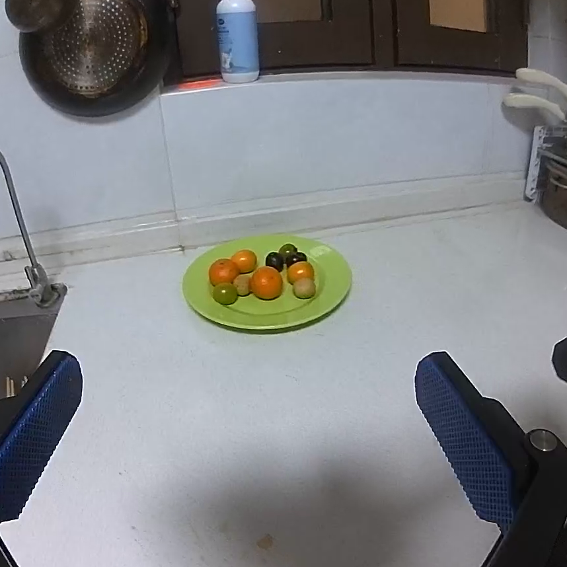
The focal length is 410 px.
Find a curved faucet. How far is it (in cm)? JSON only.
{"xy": [41, 290], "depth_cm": 53.3}
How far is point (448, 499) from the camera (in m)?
0.240
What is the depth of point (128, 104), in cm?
53.7
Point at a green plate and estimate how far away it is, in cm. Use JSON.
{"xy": [251, 314], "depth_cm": 47.1}
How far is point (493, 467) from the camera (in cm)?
6.5
